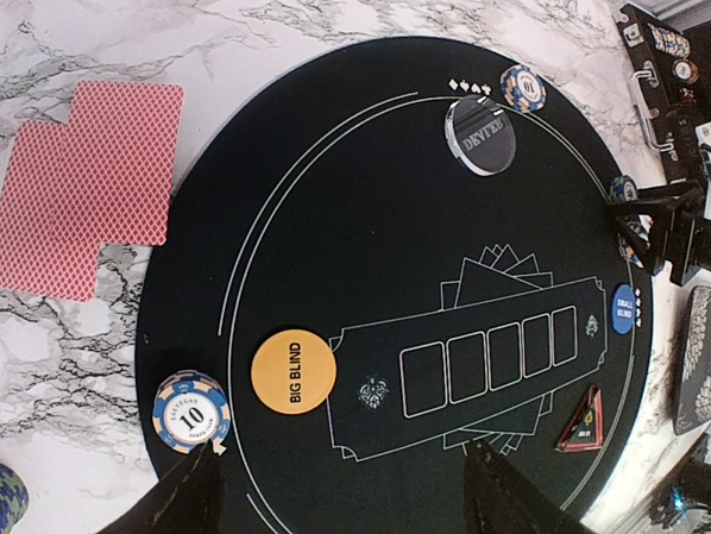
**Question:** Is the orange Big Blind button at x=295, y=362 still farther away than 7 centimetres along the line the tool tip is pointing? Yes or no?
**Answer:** Yes.

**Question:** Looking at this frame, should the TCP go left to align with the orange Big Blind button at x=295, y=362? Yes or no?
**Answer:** Yes.

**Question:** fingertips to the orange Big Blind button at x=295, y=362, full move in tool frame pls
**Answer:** Left by 2.5 centimetres, down by 5.7 centimetres, forward by 11.1 centimetres.

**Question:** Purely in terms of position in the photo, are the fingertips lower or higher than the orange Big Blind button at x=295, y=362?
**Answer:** Lower.

